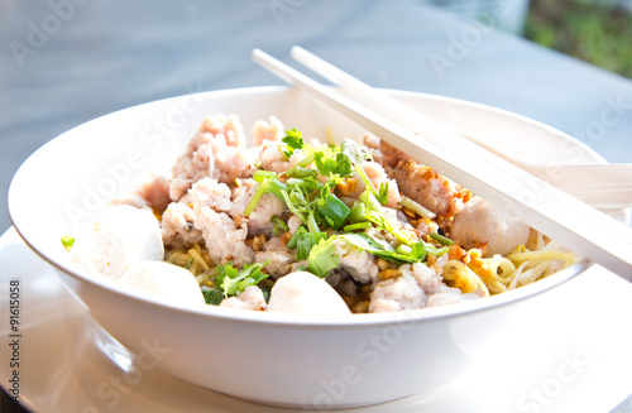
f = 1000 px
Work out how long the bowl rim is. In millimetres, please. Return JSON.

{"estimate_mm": 157}

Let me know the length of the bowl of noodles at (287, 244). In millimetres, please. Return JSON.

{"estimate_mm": 197}

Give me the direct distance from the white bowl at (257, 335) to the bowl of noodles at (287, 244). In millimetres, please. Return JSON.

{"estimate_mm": 72}

